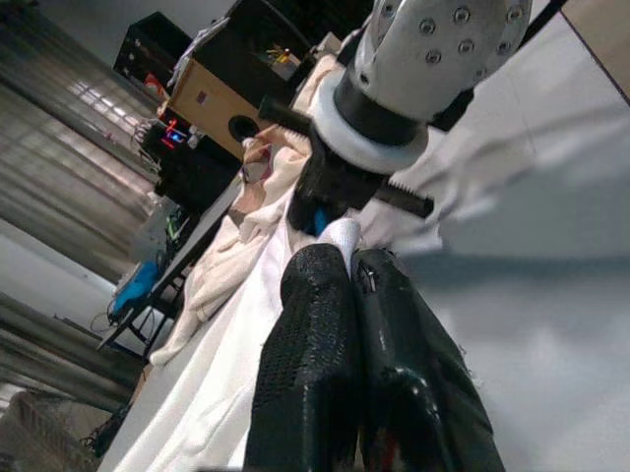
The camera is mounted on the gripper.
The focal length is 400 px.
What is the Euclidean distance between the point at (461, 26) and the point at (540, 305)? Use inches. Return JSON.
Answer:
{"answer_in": 4.1}
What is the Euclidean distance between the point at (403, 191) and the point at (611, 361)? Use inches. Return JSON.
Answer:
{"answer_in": 5.4}
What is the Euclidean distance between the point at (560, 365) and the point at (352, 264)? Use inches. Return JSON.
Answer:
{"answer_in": 3.4}
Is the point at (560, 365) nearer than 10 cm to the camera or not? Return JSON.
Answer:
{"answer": false}
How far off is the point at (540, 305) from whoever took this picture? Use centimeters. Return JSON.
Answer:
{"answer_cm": 14.6}
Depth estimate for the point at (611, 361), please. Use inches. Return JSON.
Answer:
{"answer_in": 4.6}
